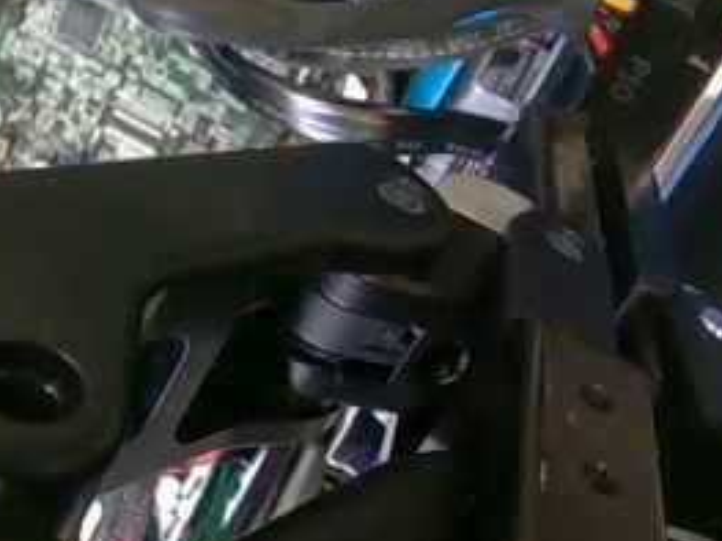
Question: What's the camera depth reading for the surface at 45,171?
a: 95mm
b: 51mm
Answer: a

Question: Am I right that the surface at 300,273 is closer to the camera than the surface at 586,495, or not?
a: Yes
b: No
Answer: b

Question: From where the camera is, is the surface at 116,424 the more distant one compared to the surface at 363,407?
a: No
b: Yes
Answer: a

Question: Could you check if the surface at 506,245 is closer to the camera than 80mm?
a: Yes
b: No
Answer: b

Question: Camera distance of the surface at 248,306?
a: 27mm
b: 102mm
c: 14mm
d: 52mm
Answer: b

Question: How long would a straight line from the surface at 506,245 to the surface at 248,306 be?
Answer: 31mm

